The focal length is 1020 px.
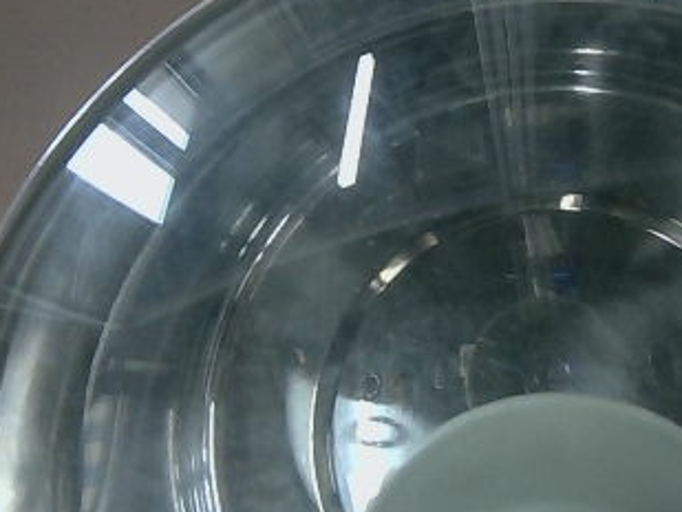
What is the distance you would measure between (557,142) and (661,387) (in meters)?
0.076

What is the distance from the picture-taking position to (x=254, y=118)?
229 millimetres

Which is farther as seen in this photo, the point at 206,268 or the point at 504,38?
the point at 206,268

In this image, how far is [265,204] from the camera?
0.252 meters

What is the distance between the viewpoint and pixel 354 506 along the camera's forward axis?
28.4 cm

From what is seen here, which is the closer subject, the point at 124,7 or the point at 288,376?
the point at 288,376

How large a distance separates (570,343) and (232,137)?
112 millimetres

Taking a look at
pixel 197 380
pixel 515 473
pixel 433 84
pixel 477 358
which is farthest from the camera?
pixel 477 358

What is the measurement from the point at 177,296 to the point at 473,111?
0.272 feet

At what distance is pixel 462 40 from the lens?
219 mm

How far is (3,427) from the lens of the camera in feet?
0.689

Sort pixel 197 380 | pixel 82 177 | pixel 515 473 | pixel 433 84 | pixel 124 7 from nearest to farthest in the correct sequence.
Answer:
1. pixel 515 473
2. pixel 82 177
3. pixel 433 84
4. pixel 197 380
5. pixel 124 7

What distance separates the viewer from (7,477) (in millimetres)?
212

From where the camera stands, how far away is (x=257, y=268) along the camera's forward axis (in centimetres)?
26.3

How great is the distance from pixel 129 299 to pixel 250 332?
1.85 inches

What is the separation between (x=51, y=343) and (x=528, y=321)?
127 millimetres

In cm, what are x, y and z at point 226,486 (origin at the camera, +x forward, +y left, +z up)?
(27.2, 2.9, -5.9)

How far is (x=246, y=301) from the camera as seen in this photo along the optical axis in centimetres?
26.6

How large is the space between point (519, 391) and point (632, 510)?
134 millimetres

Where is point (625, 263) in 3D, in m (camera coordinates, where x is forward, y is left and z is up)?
(0.273, -0.078, -0.002)

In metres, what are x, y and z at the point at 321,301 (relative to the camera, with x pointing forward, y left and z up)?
(0.278, 0.005, -0.012)

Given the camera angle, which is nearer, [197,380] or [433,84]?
[433,84]

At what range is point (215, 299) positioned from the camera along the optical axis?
257mm
